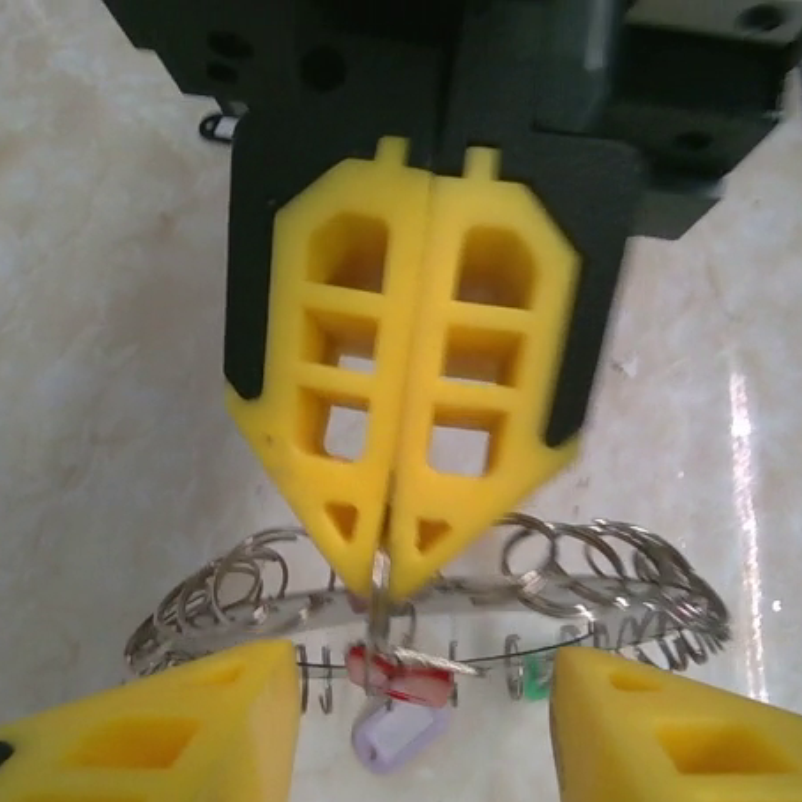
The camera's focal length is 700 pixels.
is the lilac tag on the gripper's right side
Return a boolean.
false
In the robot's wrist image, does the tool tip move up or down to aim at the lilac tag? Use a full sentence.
In the gripper's camera frame, the direction toward the lilac tag is down.
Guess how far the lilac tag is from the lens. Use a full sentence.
The distance from the camera to the lilac tag is 0.287 metres.
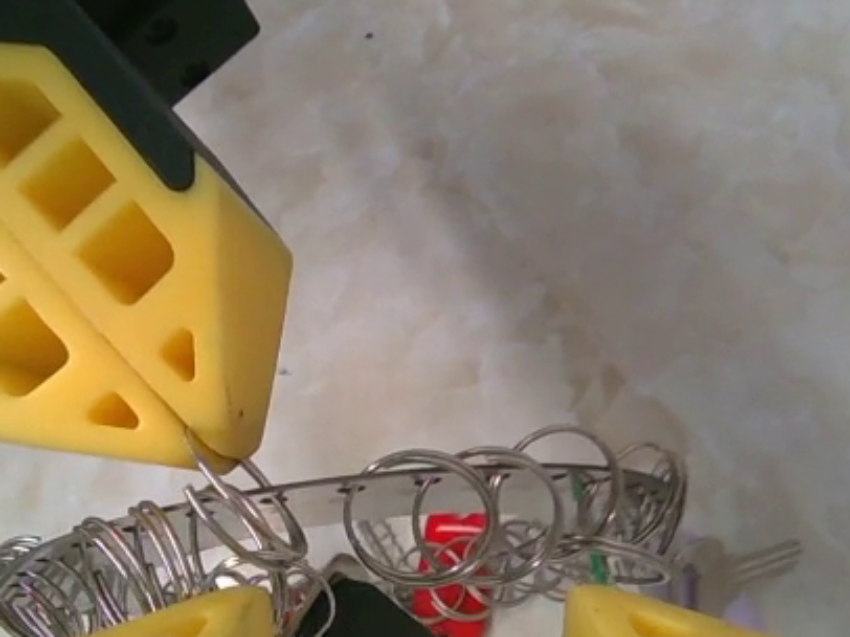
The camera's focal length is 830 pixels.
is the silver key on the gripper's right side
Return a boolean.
true
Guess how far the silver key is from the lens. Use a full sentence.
The distance from the camera to the silver key is 0.226 metres.
